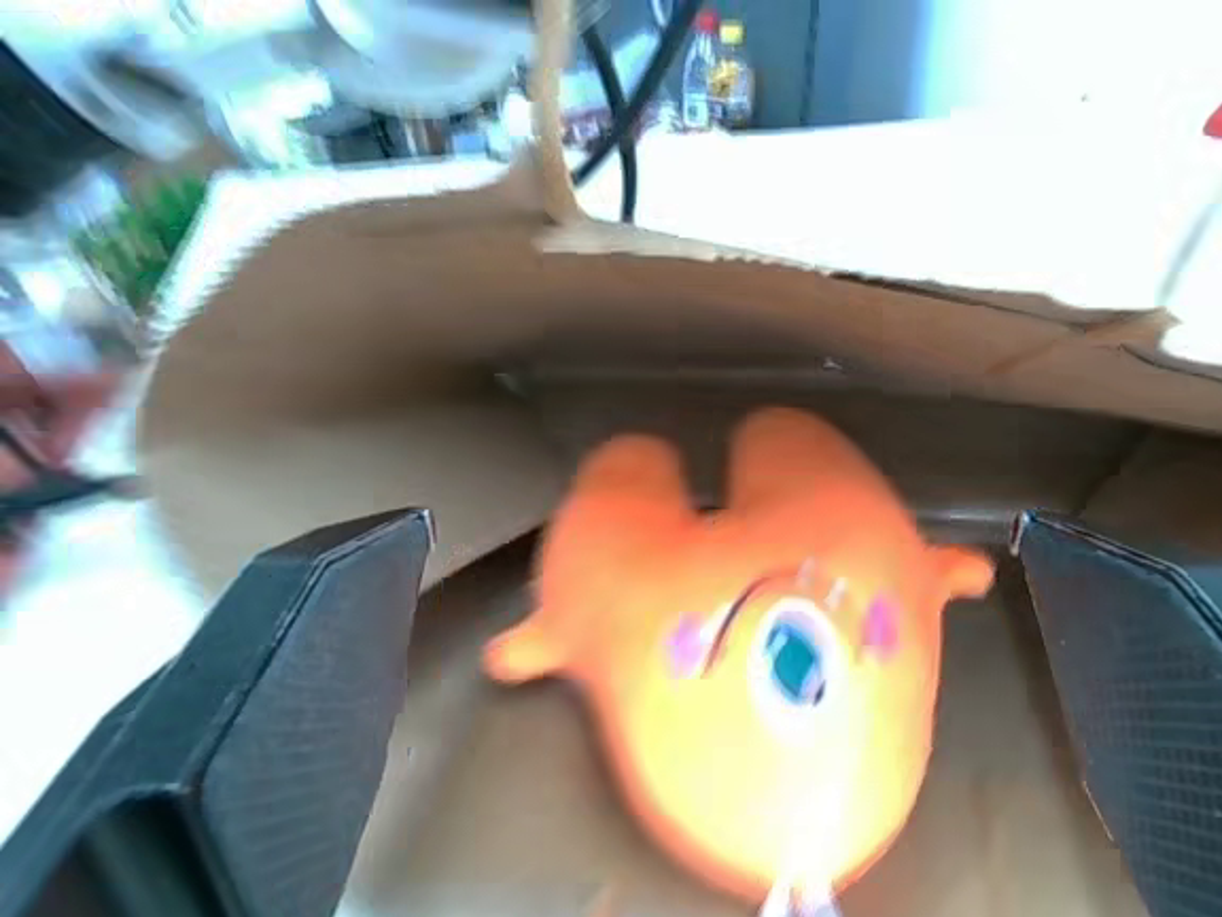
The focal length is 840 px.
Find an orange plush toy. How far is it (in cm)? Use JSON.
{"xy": [747, 646], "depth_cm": 16.7}
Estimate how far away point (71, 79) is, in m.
0.195
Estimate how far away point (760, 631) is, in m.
0.168
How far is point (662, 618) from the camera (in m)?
0.176
